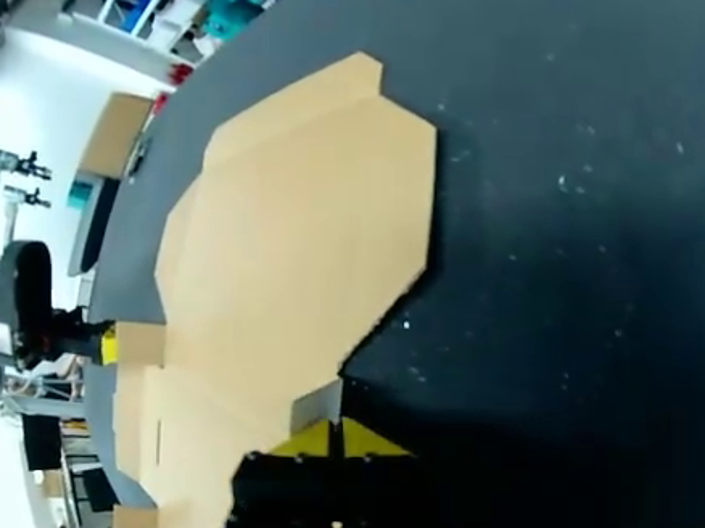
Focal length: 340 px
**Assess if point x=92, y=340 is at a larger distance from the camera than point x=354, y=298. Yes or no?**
yes

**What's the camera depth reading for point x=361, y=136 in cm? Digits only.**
16.1

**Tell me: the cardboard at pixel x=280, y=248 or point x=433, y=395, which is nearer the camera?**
point x=433, y=395

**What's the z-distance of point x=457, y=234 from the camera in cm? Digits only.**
11.9

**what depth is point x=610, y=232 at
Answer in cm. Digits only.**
8.4

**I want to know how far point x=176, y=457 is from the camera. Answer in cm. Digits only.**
20.3

